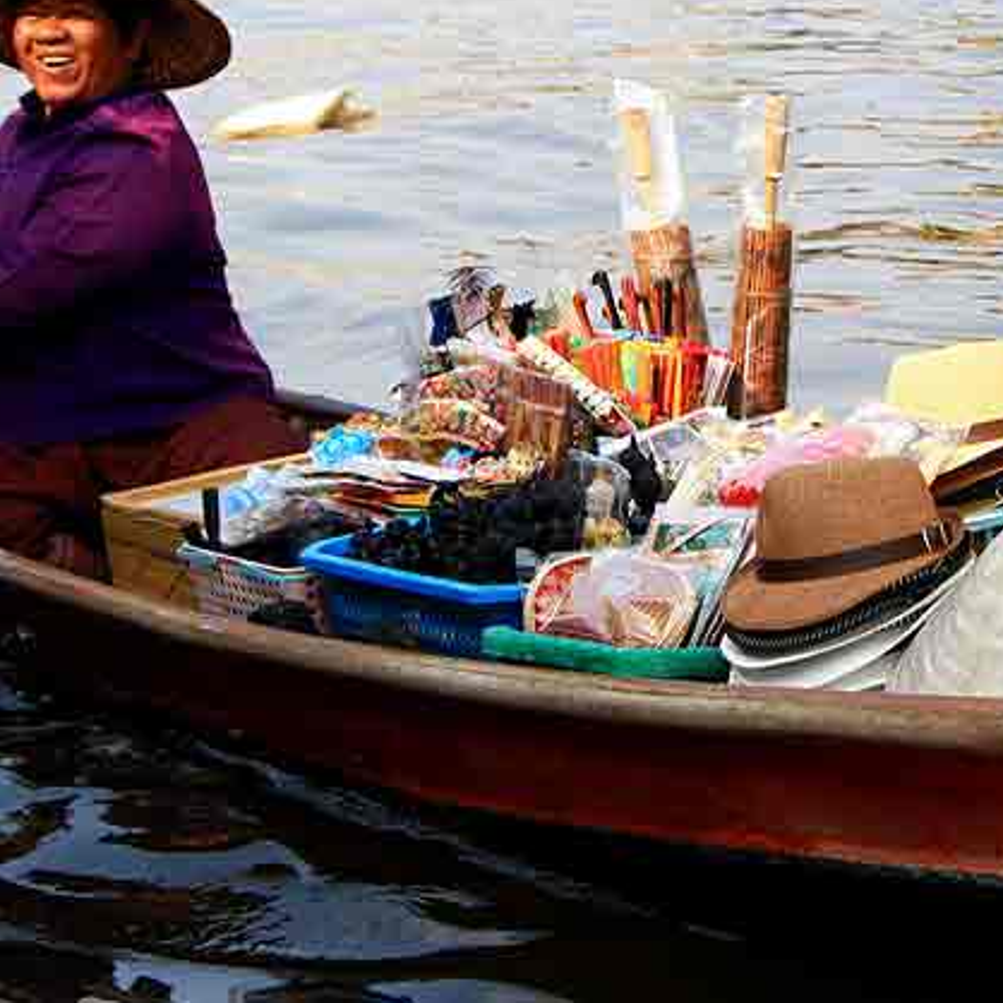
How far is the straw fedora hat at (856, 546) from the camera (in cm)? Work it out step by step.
Edge pixels: (724, 624), (960, 520)
True span ~ 39.8 cm
Apparent span = sqrt((960 - 724)**2 + (624 - 520)**2) = 258 px
Focal length ~ 2670 px
Depth = focal length * true span / apparent span = 2670 * 39.8 / 258 = 411.9 cm
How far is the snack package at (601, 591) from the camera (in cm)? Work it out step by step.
Edge pixels: (529, 584), (698, 611)
True span ~ 28.0 cm
Apparent span = sqrt((698 - 529)**2 + (611 - 584)**2) = 171 px
Depth = focal length * true span / apparent span = 2670 * 28.0 / 171 = 437.2 cm
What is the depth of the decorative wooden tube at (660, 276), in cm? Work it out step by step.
Edge pixels: (667, 222), (689, 340)
True span ~ 28.0 cm
Apparent span = sqrt((689 - 667)**2 + (340 - 222)**2) = 120 px
Depth = focal length * true span / apparent span = 2670 * 28.0 / 120 = 623.0 cm
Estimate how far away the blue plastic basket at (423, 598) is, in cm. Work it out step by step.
Edge pixels: (299, 564), (520, 624)
True span ~ 39.8 cm
Apparent span = sqrt((520 - 299)**2 + (624 - 564)**2) = 229 px
Depth = focal length * true span / apparent span = 2670 * 39.8 / 229 = 464.0 cm
